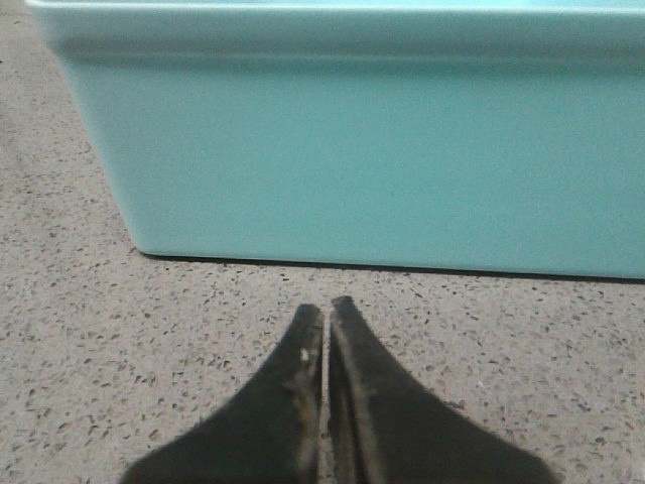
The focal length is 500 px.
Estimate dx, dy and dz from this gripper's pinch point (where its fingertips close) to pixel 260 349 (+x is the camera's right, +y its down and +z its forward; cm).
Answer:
(-2.1, 1.1, 5.5)

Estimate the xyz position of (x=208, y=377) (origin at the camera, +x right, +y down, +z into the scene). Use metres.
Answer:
(-0.037, 0.051, 0.162)

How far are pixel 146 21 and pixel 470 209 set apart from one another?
121 millimetres

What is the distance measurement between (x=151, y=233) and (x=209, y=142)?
5.2 cm

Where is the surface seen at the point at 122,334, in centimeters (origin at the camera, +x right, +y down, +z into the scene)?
(-7.1, 4.0, 17.6)

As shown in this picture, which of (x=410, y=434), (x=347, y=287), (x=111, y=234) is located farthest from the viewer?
(x=111, y=234)

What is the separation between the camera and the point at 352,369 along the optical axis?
3.18 inches

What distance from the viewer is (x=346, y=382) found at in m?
0.078

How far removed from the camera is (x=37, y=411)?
0.497 feet

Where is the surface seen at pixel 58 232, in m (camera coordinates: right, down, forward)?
(-0.118, 0.005, 0.224)

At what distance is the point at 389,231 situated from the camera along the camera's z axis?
0.187 m

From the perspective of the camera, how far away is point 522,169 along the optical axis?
16.6cm

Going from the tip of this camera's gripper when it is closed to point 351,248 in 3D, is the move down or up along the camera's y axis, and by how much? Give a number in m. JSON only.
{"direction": "up", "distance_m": 0.022}

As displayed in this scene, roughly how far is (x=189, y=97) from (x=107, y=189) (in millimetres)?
118

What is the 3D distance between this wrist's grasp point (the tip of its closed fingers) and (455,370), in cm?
6.7

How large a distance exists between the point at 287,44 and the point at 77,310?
0.123m

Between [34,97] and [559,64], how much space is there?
345mm

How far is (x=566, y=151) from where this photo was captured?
16.1 cm

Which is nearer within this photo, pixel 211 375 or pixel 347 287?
pixel 211 375

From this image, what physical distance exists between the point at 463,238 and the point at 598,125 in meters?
0.058

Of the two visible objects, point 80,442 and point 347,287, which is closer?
point 80,442

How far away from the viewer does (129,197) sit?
0.616 feet

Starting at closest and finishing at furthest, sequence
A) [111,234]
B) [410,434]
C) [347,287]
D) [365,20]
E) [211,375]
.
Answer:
[410,434] < [365,20] < [211,375] < [347,287] < [111,234]

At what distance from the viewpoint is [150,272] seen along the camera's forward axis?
7.96 inches

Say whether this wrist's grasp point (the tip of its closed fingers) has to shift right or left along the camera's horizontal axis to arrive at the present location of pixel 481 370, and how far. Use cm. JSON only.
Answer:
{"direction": "right", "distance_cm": 5.2}

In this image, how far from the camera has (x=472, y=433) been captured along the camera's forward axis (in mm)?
62

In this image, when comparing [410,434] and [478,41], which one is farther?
[478,41]
